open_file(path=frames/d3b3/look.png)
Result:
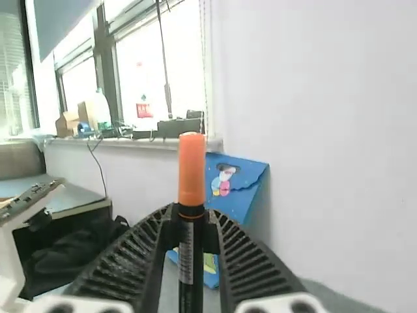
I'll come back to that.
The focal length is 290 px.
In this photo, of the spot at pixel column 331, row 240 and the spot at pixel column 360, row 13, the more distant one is the spot at pixel column 331, row 240.
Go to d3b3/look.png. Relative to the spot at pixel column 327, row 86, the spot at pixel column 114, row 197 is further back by 0.71 metres.
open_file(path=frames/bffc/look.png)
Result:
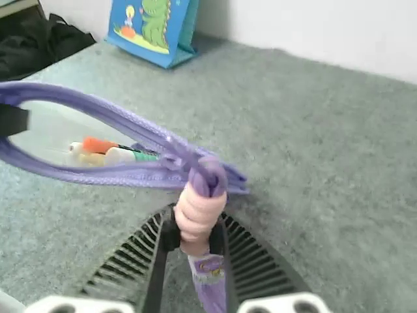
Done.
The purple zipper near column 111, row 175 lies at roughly 0.14 metres from the camera.
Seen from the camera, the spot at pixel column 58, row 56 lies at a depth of 0.83 metres.
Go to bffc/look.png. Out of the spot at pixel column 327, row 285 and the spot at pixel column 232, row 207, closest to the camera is the spot at pixel column 327, row 285.
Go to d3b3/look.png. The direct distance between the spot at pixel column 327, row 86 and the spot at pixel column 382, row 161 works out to 0.15 metres.
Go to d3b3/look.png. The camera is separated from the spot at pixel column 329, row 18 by 0.49 metres.
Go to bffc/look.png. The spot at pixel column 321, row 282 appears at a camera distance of 0.24 metres.
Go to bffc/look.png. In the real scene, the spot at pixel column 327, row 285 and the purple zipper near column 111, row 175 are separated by 0.20 metres, point to point.
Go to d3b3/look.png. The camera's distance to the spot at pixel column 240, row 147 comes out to 0.66 metres.
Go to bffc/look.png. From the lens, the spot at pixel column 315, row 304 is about 0.07 metres away.
